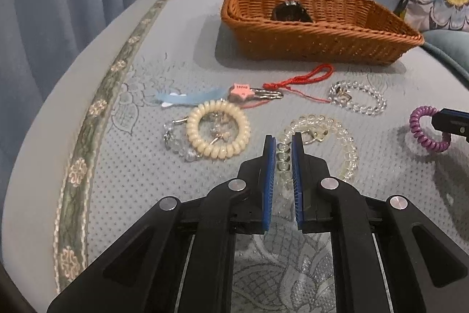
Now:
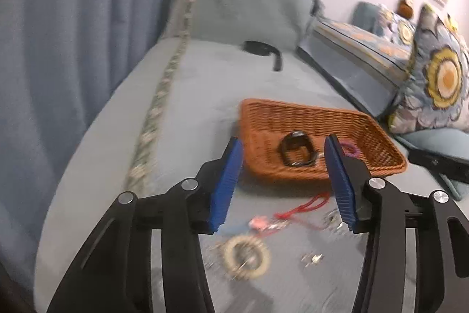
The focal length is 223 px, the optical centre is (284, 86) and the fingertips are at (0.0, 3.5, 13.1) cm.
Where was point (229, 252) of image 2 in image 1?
[198, 123]
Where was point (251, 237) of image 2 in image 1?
[227, 103]
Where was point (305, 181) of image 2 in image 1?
[298, 35]
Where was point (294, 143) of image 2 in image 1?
[288, 15]
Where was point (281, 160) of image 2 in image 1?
[270, 19]
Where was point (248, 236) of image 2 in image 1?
[223, 102]
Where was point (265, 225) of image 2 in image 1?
[250, 93]
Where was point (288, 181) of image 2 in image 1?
[279, 42]
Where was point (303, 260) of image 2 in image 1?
[301, 136]
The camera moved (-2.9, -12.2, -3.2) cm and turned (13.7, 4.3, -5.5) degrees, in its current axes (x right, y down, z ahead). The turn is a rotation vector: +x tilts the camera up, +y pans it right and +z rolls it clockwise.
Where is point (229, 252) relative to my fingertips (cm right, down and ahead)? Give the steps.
Match in image 1: (198, 123)
Lens distortion: too large to triangulate
Depth by eye ≈ 19.4 cm
Right of the camera ≈ -6.2 cm
Down from the camera ≈ 18.8 cm
Offset = (right, down, depth) − fingertips = (-6.2, 18.8, 19.4) − (0.0, 3.5, 13.1) = (-6.2, 15.3, 6.3) cm
Between the fingers? no
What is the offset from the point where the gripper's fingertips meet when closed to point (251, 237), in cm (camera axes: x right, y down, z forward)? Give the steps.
Match in image 1: (227, 103)
Lens distortion: too large to triangulate
Depth by eye ≈ 21.5 cm
Right of the camera ≈ -3.8 cm
Down from the camera ≈ 17.7 cm
Offset = (right, down, depth) − fingertips = (-3.8, 17.7, 21.5) − (0.0, 3.5, 13.1) = (-3.8, 14.2, 8.4) cm
Between the fingers? no
